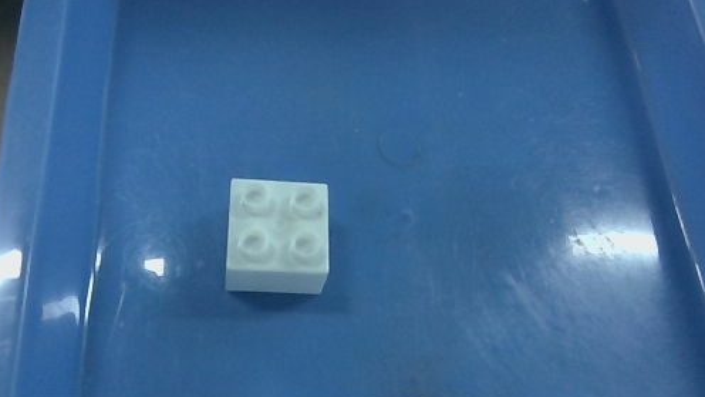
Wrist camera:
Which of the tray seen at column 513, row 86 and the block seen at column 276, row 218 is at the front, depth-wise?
Closer: the block
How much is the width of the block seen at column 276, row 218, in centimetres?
I'd estimate 3.1 cm.
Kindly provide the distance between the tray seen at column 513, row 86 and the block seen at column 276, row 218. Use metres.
Around 0.124 m.
